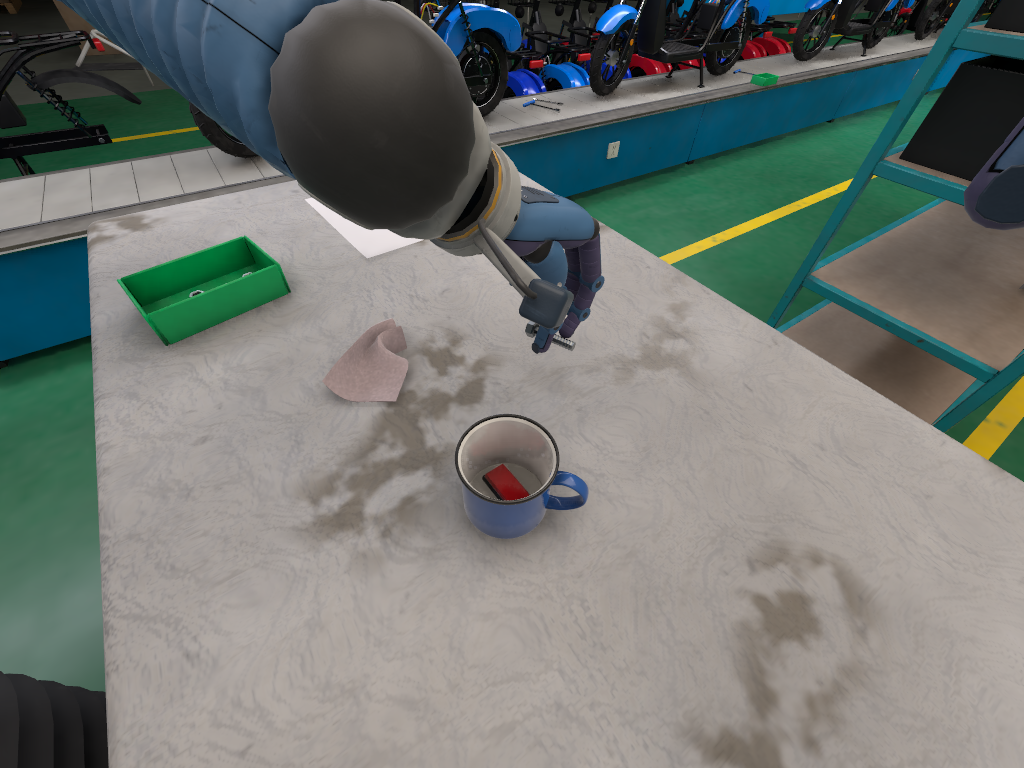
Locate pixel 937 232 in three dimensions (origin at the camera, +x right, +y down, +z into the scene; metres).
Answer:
(1.729, -0.616, 1.730)

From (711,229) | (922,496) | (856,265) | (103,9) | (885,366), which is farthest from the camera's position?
(711,229)

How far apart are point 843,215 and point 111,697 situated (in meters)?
1.82

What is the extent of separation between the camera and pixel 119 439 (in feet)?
1.49

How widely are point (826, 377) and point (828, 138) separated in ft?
14.86

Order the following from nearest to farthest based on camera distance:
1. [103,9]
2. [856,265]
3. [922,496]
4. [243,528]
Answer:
[103,9] < [243,528] < [922,496] < [856,265]

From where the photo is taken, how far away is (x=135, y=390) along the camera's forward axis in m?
0.50

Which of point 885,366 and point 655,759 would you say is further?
point 885,366

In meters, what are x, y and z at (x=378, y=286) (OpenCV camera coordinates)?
(-0.204, -0.149, 0.650)

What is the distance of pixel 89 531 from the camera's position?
1235 mm

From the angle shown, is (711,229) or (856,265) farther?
(711,229)

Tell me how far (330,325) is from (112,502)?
0.29 metres

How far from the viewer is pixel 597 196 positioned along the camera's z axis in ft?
9.28

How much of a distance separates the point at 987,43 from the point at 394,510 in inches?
62.57

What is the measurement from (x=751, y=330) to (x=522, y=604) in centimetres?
48.9

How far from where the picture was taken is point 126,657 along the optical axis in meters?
0.32

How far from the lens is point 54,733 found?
0.46 m

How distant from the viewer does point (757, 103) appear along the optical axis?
3.20 meters

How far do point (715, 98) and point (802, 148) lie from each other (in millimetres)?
1236

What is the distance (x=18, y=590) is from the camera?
3.691ft

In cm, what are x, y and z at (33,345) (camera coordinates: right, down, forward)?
(-184.2, -14.8, 163.8)

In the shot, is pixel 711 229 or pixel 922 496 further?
pixel 711 229

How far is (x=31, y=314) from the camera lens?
1577 millimetres
